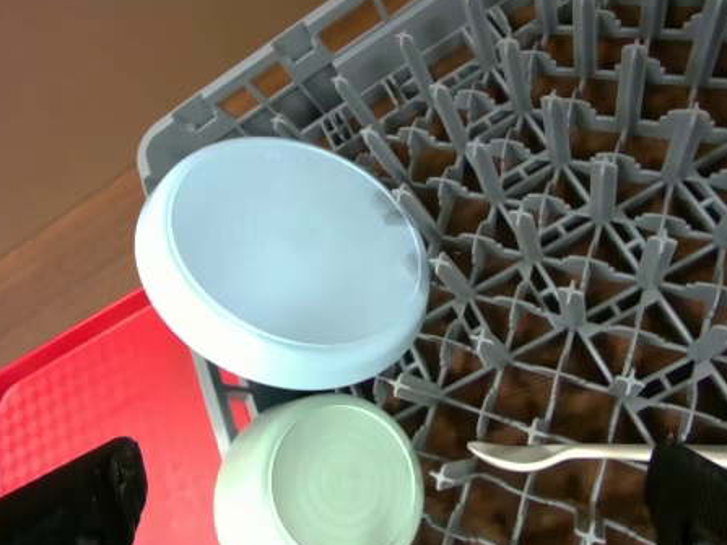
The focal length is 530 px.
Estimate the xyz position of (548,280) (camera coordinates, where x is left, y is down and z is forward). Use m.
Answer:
(-0.125, 0.005, 0.348)

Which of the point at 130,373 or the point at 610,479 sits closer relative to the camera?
the point at 610,479

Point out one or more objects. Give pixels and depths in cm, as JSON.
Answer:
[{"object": "pale-blue plate", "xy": [283, 259], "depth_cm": 30.4}, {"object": "bowl", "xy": [319, 480], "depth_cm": 27.3}, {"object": "white spoon", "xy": [613, 454], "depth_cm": 29.9}]

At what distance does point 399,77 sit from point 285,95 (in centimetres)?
9.7

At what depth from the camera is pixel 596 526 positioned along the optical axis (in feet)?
0.996

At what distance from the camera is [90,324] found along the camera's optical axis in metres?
0.508

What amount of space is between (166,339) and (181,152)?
16.6 cm

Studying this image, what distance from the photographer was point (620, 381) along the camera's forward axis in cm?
31.6

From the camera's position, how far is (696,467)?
78mm

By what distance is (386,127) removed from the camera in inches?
17.17

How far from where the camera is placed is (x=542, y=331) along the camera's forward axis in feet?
1.136

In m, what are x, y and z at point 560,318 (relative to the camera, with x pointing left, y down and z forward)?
(-0.129, 0.030, 0.338)

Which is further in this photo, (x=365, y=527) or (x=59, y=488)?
(x=365, y=527)

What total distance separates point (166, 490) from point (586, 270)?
0.366m

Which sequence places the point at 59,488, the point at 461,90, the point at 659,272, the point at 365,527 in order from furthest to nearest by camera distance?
the point at 461,90 → the point at 659,272 → the point at 365,527 → the point at 59,488

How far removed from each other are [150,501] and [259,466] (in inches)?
8.96

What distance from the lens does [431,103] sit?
424 mm

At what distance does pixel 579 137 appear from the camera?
14.68 inches
